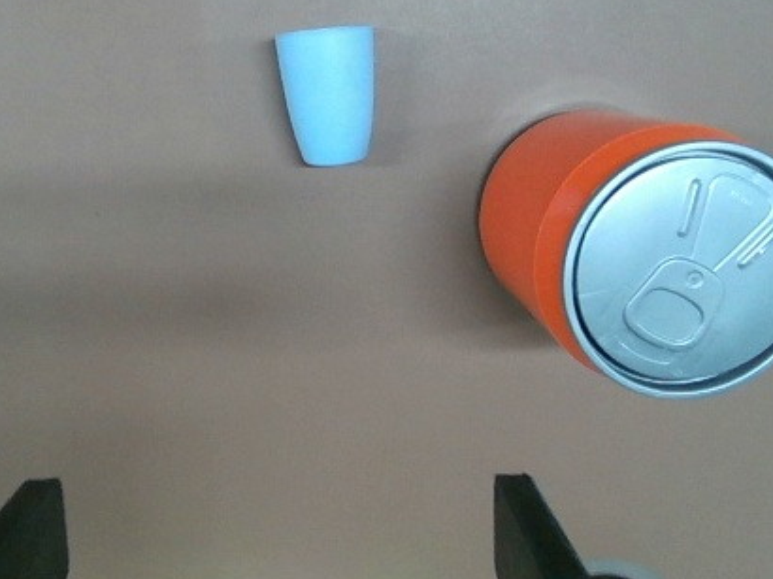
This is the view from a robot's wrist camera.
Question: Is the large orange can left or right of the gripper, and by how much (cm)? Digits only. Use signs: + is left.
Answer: -22

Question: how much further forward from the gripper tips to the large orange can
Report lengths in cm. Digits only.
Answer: 29

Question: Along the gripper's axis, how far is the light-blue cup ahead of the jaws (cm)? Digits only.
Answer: 41

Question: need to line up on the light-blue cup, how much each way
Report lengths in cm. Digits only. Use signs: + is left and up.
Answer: [-1, +13]

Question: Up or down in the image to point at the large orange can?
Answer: up

